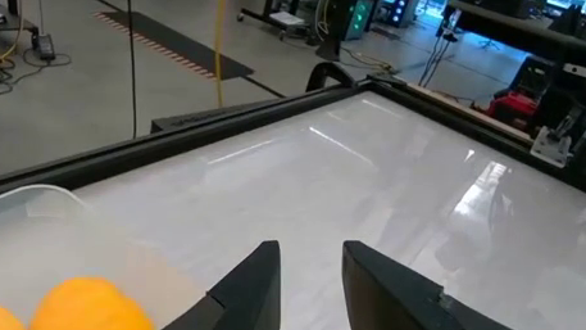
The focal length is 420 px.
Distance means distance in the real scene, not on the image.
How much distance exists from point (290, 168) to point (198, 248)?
0.168 metres

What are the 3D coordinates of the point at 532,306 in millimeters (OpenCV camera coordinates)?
(205, 121, 356)

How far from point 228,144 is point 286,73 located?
3.046 meters

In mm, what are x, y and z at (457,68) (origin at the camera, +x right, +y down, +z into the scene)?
(1564, -914, 4117)

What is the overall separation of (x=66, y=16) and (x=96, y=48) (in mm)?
690

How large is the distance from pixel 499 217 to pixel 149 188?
383 millimetres

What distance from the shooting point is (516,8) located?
120.8cm

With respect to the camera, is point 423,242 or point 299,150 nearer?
point 423,242

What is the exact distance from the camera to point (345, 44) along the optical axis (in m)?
4.498

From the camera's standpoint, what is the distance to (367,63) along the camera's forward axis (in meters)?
4.081

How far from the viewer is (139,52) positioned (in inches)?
117.38

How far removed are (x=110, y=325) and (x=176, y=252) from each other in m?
0.121

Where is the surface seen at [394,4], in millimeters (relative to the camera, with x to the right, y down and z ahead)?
(1185, -1881, 5088)

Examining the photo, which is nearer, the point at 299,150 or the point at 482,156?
the point at 299,150

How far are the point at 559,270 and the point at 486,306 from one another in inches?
5.23

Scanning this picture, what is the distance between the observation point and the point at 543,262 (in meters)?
0.423

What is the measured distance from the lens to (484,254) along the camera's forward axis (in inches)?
15.97

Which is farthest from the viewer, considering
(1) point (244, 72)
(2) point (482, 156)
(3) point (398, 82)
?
(1) point (244, 72)

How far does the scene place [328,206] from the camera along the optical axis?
1.332ft

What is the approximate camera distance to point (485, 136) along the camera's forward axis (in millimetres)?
681

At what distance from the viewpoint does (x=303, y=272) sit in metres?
0.315

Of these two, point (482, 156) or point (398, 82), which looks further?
point (398, 82)

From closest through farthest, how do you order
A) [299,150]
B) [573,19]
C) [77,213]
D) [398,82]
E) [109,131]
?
[77,213] → [299,150] → [398,82] → [573,19] → [109,131]
